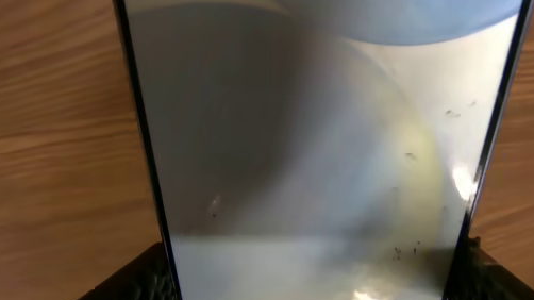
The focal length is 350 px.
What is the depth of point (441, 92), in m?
0.070
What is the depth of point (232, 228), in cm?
8.3
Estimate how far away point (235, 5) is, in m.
0.061
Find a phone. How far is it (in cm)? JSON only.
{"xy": [320, 130], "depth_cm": 7.2}
